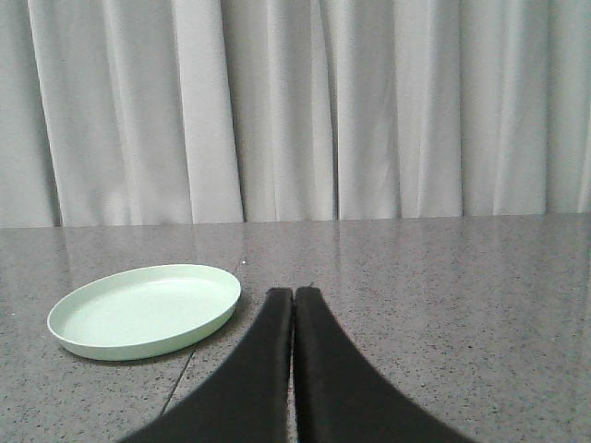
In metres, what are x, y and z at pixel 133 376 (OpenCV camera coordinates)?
(-0.122, 0.130, 0.348)

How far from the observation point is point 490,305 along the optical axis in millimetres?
447

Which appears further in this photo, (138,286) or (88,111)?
(88,111)

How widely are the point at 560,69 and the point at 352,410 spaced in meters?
0.832

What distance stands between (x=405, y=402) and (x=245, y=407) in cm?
2.4

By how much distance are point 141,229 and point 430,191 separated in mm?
505

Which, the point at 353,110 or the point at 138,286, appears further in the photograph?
the point at 353,110

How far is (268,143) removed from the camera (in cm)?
81.1

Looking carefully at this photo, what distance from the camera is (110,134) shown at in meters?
0.799

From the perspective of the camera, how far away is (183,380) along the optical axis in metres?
0.339

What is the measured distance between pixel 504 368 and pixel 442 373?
0.049 m

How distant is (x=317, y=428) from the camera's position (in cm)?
6.0

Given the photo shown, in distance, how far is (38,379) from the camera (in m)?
0.344

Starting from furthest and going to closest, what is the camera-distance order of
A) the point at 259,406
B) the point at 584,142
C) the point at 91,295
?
the point at 584,142 > the point at 91,295 > the point at 259,406

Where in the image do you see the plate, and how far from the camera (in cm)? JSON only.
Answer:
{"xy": [145, 310], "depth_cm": 45.6}

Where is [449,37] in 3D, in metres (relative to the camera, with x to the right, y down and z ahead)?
(0.248, -0.270, 0.730)

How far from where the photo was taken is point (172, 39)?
771 millimetres

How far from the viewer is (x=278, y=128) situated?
2.613 ft
